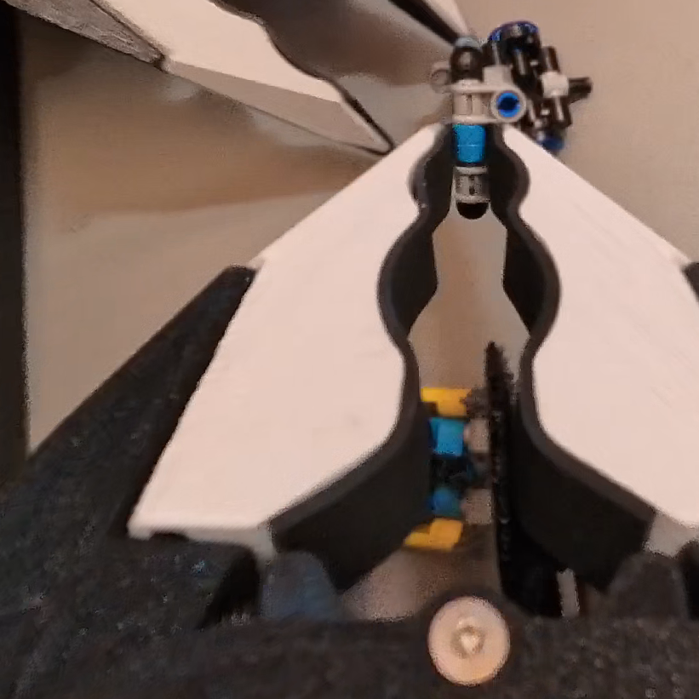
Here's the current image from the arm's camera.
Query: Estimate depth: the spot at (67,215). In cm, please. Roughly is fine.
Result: 27 cm
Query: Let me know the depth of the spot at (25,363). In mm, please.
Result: 266 mm
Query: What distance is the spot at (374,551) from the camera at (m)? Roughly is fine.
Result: 0.08 m
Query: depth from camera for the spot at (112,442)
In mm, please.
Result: 80 mm
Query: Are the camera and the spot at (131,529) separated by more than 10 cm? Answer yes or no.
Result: no
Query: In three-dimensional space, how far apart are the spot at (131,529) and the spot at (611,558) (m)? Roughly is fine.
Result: 0.05 m
